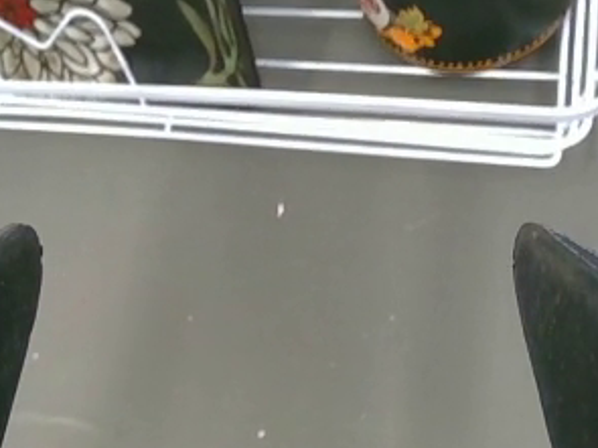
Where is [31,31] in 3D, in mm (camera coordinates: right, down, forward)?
(-141, -101, 408)

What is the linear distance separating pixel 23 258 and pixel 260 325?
25.6 centimetres

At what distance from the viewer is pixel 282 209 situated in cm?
40.5

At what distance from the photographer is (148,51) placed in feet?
1.297

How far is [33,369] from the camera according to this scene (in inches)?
16.47

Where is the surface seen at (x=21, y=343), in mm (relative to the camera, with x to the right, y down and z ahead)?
(-49, 21, 143)

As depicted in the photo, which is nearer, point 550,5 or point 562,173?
point 550,5

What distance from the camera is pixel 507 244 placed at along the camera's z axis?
369 millimetres

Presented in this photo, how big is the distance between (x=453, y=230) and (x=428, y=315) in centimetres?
4.1

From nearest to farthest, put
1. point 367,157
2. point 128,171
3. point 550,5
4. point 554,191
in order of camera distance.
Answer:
point 550,5, point 554,191, point 367,157, point 128,171

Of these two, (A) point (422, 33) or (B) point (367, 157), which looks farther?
(B) point (367, 157)

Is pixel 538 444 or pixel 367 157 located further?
pixel 367 157

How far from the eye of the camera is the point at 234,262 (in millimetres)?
404

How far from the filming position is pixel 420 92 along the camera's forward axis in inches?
15.66

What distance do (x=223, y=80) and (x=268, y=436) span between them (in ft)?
0.555

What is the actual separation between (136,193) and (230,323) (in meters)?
0.091

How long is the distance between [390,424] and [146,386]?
0.120 meters

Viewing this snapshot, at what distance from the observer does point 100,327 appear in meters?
0.414

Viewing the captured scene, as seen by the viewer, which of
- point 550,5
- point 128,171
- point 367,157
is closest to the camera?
point 550,5

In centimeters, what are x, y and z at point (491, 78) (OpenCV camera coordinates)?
(9.6, -7.3, 39.0)

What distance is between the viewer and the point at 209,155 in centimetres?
42.4

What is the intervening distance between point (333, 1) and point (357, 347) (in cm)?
18.3

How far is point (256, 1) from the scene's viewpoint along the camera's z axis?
1.431ft
